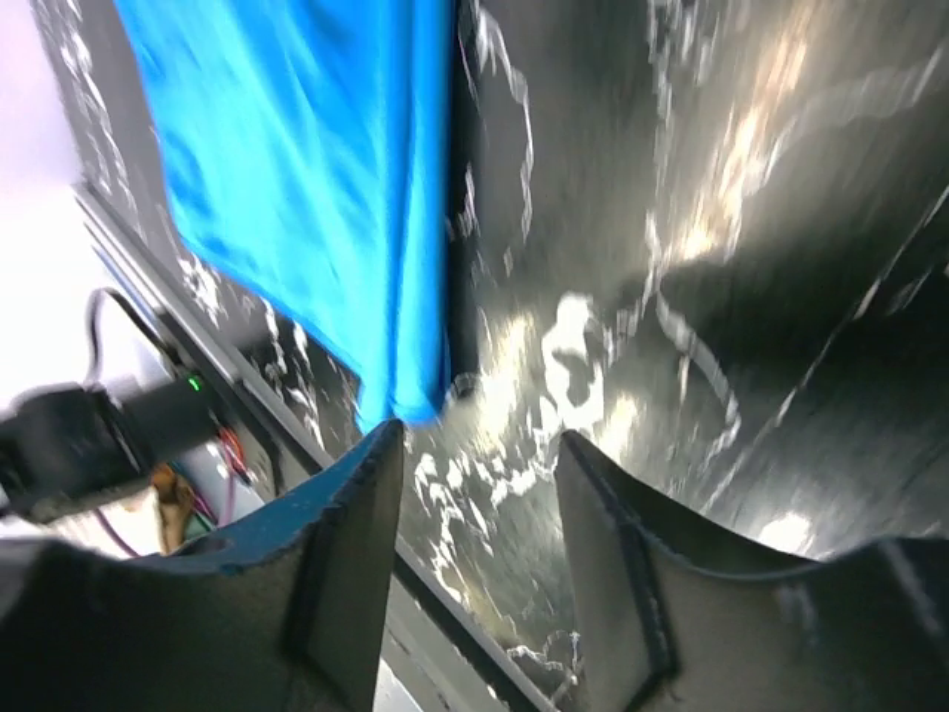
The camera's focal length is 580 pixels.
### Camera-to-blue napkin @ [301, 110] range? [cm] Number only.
21.1

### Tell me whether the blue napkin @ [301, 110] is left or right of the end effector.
left

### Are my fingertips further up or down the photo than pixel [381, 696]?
up

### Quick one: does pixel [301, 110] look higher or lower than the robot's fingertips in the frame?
higher

